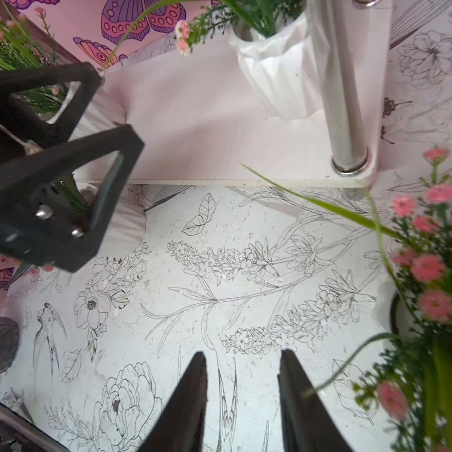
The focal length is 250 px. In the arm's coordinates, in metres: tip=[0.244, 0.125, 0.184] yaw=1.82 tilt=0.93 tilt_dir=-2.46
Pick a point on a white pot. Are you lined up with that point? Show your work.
White pot: at (277, 61)
Spot straight below the gripper: (335, 341)
Gap right in the picture ≈ 0.004 m
Gap up in the picture ≈ 0.189 m
Picture right, in the arm's axes = (cos(yaw), sin(yaw)) = (cos(1.82), sin(1.82)) = (-0.247, 0.969)
Picture up, in the arm's axes = (-sin(yaw), cos(yaw)) = (-0.969, -0.247)
Move = gap right × picture right + gap up × picture up = 0.004 × (-0.247, 0.969) + 0.189 × (-0.969, -0.247) = (-0.184, -0.043) m
Target = tip + move = (0.244, 0.125) + (-0.184, -0.043) = (0.060, 0.082) m
Distance to move = √((-0.184)² + (-0.043)²) = 0.189 m
Lined up (within 0.02 m)? 0.189 ≥ 0.02, so no
